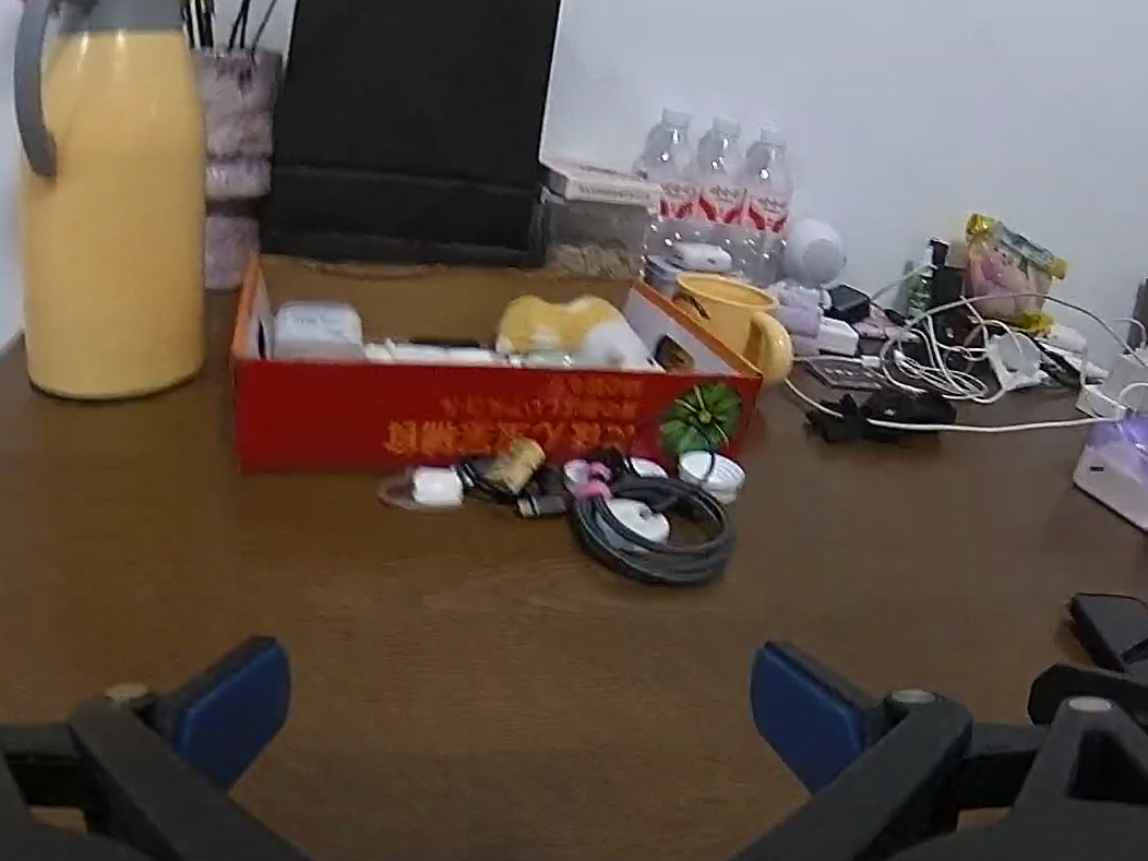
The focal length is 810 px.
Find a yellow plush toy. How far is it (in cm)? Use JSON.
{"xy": [560, 326], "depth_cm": 62.7}
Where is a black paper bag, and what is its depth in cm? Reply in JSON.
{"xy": [413, 108], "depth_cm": 70.3}
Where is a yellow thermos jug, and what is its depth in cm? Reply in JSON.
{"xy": [112, 228], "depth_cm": 45.9}
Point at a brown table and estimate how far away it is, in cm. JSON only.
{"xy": [85, 577], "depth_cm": 34.1}
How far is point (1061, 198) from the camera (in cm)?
95.5
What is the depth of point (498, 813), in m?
0.266
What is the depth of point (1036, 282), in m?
0.972
